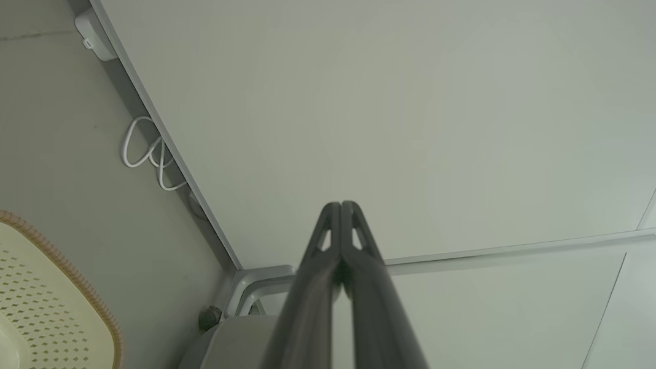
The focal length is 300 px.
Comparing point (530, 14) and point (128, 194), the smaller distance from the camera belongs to point (530, 14).
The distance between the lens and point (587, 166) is 67.9 centimeters.
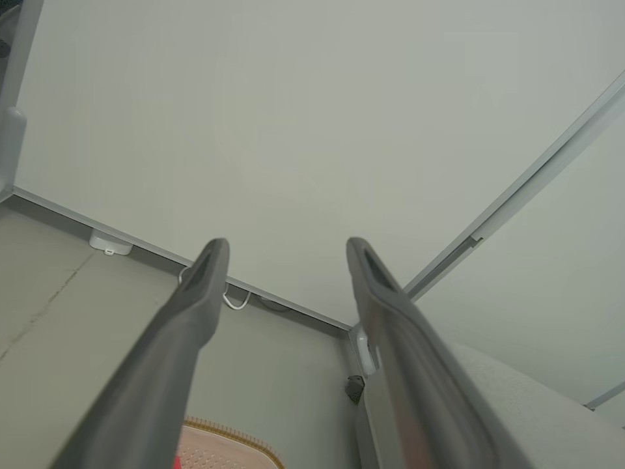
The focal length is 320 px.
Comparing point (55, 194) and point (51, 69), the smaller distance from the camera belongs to point (51, 69).
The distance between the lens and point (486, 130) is 67.9 centimeters.
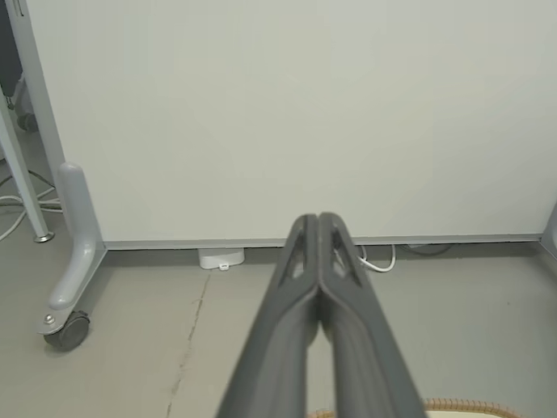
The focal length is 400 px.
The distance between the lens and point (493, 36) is 58.9 centimeters.
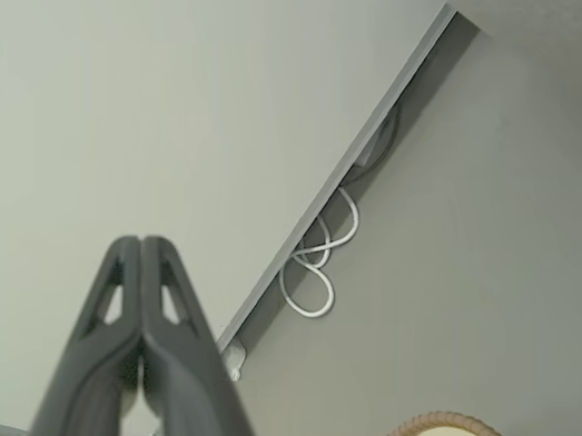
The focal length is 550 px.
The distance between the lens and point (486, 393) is 61.7 centimeters.
